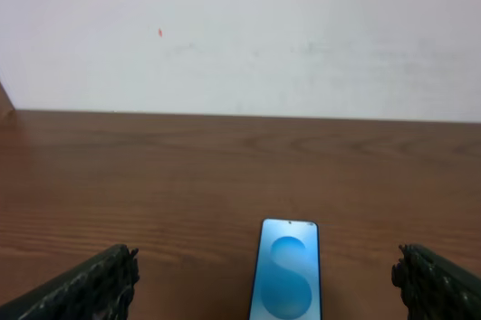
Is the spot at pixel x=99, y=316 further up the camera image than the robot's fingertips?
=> no
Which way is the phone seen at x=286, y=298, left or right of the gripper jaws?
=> right
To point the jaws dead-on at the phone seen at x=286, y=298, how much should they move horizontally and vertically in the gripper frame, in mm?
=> right 24, down 198
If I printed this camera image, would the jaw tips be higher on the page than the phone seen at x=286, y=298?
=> yes
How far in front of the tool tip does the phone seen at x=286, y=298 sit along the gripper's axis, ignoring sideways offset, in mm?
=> 141
